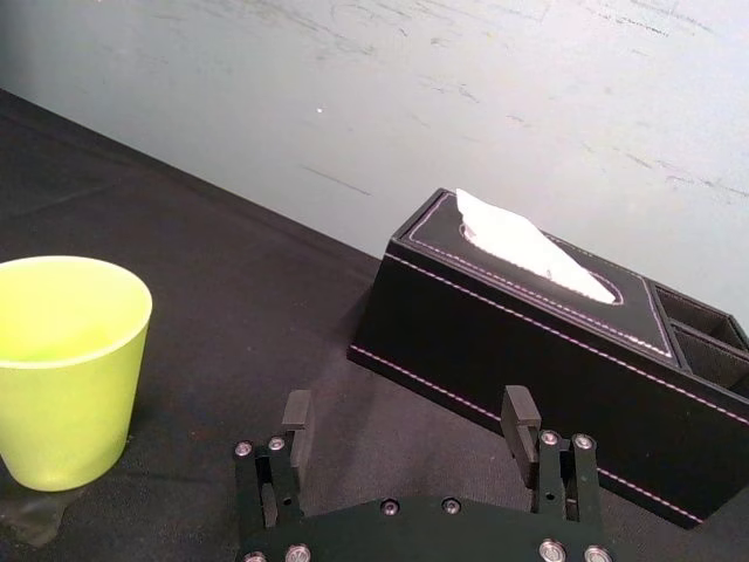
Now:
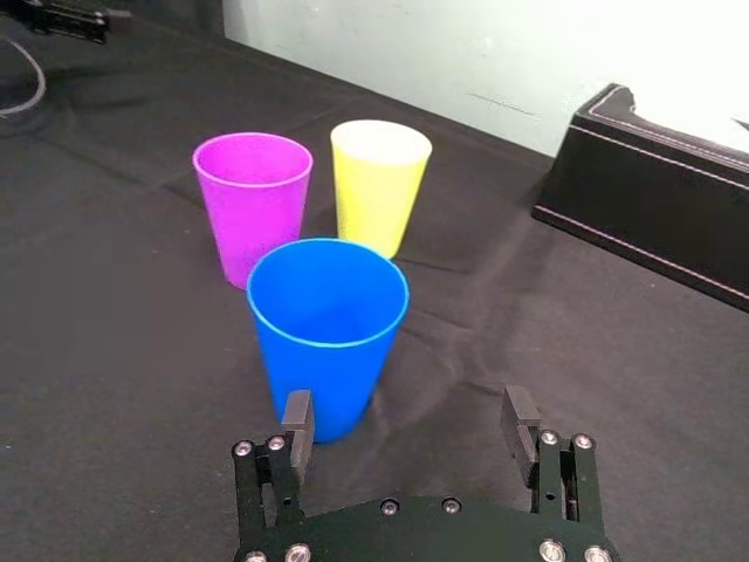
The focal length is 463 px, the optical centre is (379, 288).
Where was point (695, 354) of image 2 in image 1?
out of view
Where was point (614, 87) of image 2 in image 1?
[442, 194]
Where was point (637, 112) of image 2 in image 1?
[465, 234]
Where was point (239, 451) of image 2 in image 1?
on the gripper
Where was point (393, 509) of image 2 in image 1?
on the gripper
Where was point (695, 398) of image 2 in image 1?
out of view
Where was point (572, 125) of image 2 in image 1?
[389, 254]
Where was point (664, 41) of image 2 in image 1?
[492, 136]
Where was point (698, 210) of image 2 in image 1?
[537, 368]
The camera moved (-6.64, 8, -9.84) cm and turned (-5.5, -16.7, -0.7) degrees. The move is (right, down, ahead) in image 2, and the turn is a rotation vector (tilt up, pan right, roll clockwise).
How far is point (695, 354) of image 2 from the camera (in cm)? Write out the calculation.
In image 1: out of view, so can't triangulate
Depth ≈ 30.4 cm
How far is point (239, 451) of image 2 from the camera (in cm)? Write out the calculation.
In image 1: it moves with the camera, so can't triangulate
Depth ≈ 15.5 cm
